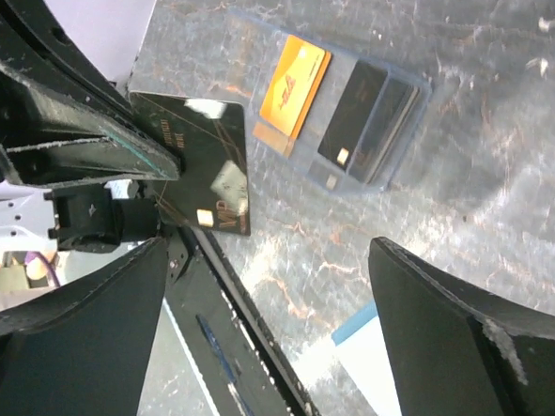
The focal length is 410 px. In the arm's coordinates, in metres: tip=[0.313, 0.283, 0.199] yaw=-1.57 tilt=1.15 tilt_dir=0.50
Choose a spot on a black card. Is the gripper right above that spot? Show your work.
Black card: pixel (197, 126)
Going straight down, the gripper lands at: (470, 231)
Error right in the picture ≈ -0.050 m
Error up in the picture ≈ 0.052 m
Picture right, in the arm's axes = (cos(yaw), sin(yaw)) = (cos(-1.57), sin(-1.57)) = (0.001, -1.000)
Picture up, in the arm's axes = (-sin(yaw), cos(yaw)) = (1.000, 0.001)
Move = error right · picture right + error up · picture up = -0.050 · (0.001, -1.000) + 0.052 · (1.000, 0.001) = (0.052, 0.050) m
Goal = tip + move = (0.313, 0.283) + (0.052, 0.050) = (0.365, 0.333) m
Length of the move = √(0.052² + 0.050²) = 0.072 m
Lined up (within 0.02 m)? 0.072 ≥ 0.02, so no
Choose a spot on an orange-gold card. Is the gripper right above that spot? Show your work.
Orange-gold card: pixel (304, 58)
Going straight down, the gripper lands at: (470, 231)
Error right in the picture ≈ -0.144 m
Error up in the picture ≈ 0.159 m
Picture right, in the arm's axes = (cos(yaw), sin(yaw)) = (cos(-1.57), sin(-1.57)) = (0.001, -1.000)
Picture up, in the arm's axes = (-sin(yaw), cos(yaw)) = (1.000, 0.001)
Move = error right · picture right + error up · picture up = -0.144 · (0.001, -1.000) + 0.159 · (1.000, 0.001) = (0.159, 0.144) m
Goal = tip + move = (0.313, 0.283) + (0.159, 0.144) = (0.472, 0.427) m
Length of the move = √(0.159² + 0.144²) = 0.215 m
Lined up (within 0.02 m)? 0.215 ≥ 0.02, so no
